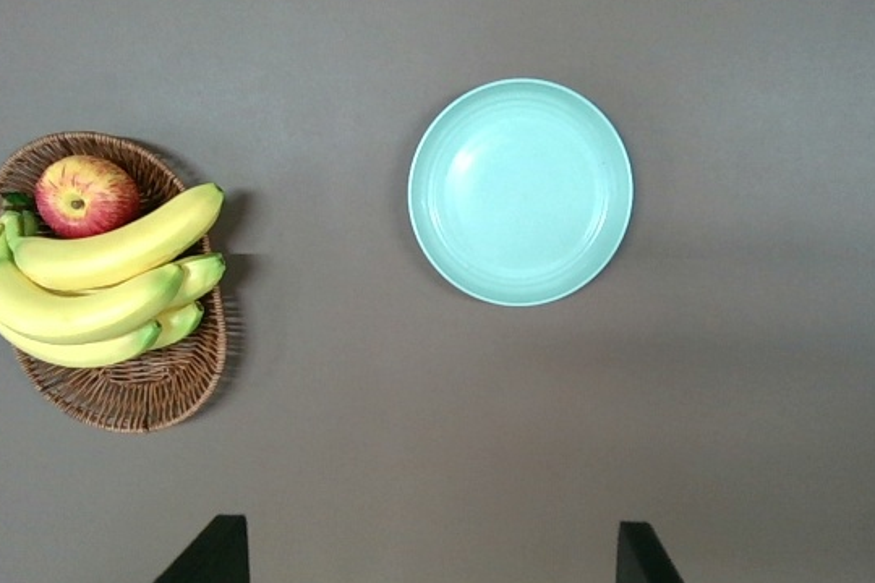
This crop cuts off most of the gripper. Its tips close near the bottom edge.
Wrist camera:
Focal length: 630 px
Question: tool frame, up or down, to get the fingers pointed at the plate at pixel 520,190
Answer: up

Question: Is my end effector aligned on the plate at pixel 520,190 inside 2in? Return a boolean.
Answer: false

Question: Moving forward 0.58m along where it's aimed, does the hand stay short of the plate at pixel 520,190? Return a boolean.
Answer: false

